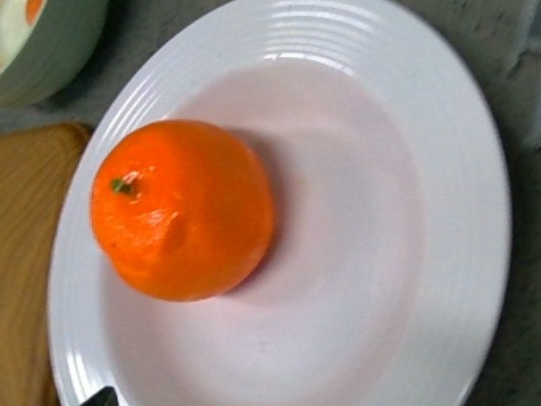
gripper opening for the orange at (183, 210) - 7 cm.
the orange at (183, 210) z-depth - 23 cm.
